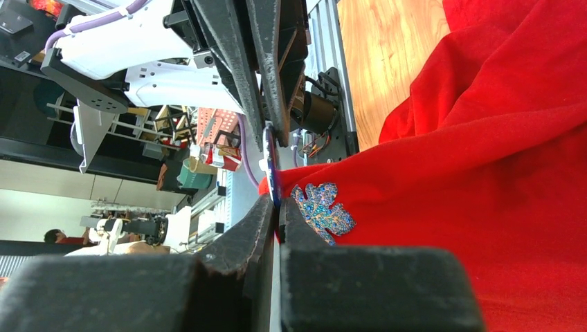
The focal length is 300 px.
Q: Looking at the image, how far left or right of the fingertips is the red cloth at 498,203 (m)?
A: 0.177 m to the right.
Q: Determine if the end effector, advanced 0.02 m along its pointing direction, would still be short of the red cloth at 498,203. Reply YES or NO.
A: YES.
